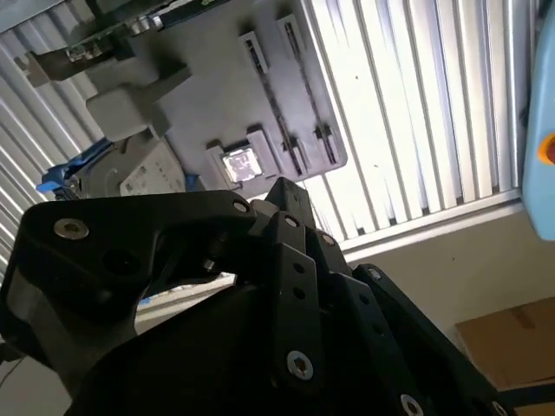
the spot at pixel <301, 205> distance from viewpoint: 144 mm
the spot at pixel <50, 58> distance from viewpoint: 227 mm
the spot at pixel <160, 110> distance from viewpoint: 339 mm
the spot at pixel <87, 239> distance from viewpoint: 71 mm
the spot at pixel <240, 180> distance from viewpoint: 371 mm
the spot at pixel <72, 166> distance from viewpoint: 229 mm
